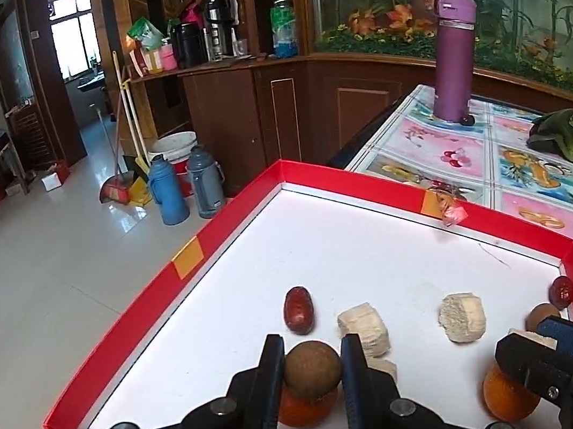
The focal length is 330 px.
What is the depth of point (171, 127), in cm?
180.7
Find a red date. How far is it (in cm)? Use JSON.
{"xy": [296, 305], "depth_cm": 17.3}
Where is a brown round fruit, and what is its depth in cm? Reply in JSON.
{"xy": [311, 367], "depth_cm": 10.5}
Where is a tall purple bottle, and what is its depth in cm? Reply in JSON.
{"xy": [454, 7], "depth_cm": 33.7}
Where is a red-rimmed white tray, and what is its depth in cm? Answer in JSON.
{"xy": [350, 237], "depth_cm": 23.8}
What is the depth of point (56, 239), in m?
1.618
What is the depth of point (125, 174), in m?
1.882
